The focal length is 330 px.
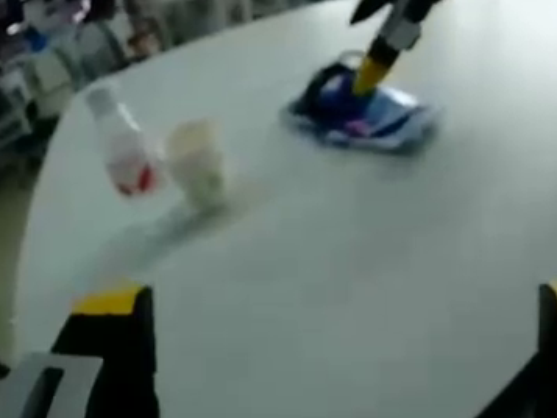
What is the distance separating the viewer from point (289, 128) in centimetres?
45.8

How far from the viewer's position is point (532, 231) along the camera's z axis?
0.784 feet

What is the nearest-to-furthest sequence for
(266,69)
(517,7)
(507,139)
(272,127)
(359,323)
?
(359,323) < (507,139) < (272,127) < (266,69) < (517,7)

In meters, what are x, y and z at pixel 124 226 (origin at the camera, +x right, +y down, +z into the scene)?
(-0.195, 0.029, 0.385)

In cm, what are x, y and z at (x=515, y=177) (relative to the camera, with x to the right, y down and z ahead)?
(25.2, -2.6, 28.9)

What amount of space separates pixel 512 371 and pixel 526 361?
0.55 inches

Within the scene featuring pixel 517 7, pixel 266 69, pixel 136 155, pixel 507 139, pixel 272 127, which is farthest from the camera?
pixel 517 7

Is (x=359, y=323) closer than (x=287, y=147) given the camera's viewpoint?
Yes

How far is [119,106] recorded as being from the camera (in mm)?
280

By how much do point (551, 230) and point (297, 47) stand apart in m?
0.68

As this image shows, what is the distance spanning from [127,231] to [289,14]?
0.99 meters

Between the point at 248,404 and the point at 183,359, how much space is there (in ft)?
0.22

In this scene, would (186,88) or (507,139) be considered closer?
(507,139)

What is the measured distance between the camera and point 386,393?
19.4 centimetres

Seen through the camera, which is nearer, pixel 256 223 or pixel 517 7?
pixel 256 223

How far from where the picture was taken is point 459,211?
0.28 meters

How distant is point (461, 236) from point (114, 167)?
0.33m

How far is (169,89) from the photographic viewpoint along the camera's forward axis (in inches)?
27.50

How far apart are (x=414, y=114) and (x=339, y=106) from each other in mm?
101

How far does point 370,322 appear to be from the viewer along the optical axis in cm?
23.6

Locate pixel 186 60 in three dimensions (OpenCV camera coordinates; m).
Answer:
(-0.278, -0.407, 0.852)

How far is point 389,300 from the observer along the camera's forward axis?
0.804ft

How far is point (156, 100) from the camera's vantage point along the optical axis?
66.8 centimetres
